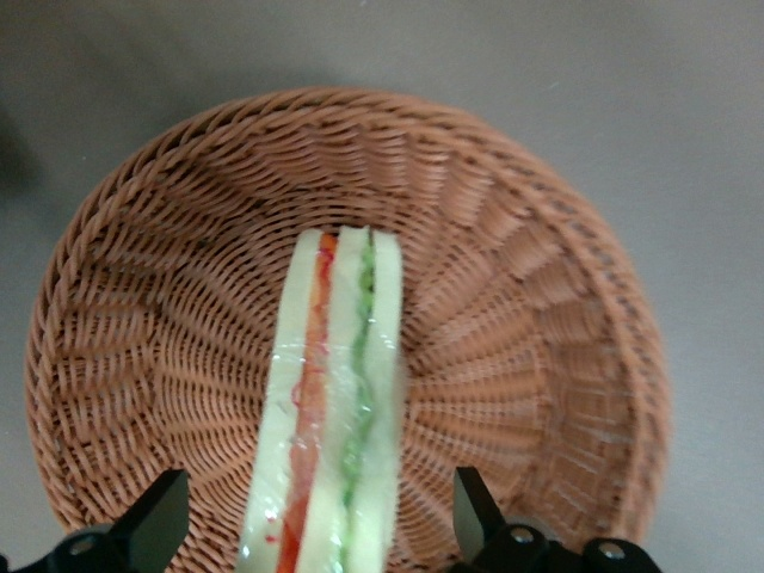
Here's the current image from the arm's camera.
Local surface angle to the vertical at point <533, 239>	29 deg
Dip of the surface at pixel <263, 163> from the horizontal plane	63 deg
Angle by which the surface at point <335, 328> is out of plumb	50 deg
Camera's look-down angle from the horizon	81 deg
